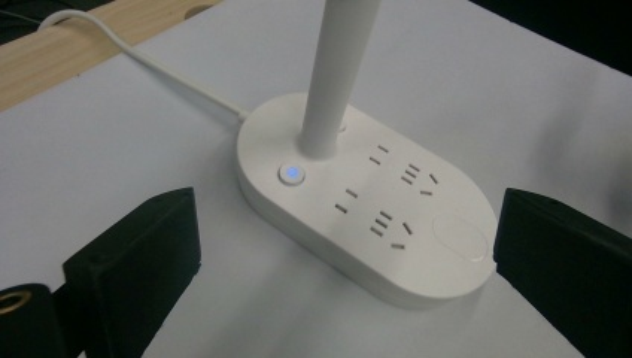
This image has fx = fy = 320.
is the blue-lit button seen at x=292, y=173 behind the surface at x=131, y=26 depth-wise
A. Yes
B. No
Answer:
B
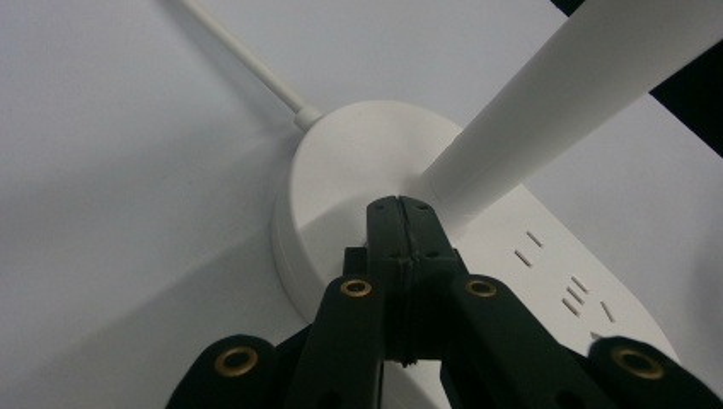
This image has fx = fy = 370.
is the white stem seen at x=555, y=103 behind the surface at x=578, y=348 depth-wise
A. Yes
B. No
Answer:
B
